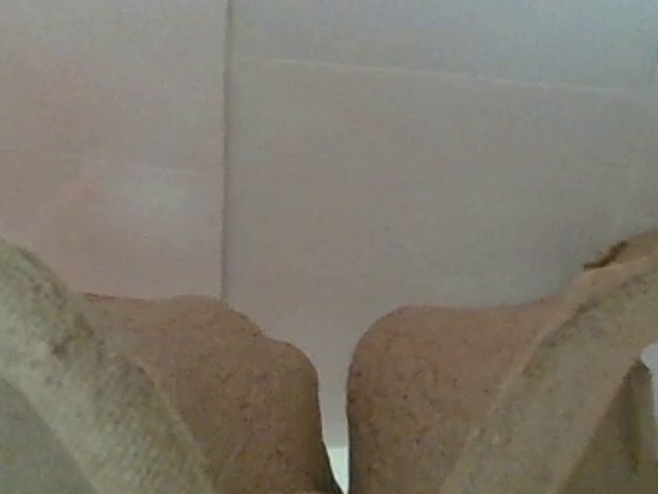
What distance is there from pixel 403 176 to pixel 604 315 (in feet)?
0.211

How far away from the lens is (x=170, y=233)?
132 millimetres

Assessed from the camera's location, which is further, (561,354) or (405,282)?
(405,282)

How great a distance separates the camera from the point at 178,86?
0.121m

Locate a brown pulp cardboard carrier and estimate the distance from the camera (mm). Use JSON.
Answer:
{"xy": [100, 368], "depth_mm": 57}

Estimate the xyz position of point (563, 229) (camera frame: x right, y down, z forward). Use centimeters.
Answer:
(3.8, -0.3, 12.4)

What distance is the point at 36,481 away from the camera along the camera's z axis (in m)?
0.093

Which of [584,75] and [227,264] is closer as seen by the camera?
[584,75]

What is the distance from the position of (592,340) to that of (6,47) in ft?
0.336

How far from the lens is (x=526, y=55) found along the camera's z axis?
113 mm

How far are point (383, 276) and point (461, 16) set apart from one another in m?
0.044

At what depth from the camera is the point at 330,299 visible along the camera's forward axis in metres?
0.134

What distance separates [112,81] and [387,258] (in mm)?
53

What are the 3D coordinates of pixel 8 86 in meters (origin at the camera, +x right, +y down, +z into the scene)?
(-0.052, -0.026, 0.124)

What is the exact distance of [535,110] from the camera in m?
0.116

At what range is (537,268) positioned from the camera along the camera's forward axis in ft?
0.416

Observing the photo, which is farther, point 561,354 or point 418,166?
point 418,166

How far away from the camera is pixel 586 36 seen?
4.37 inches
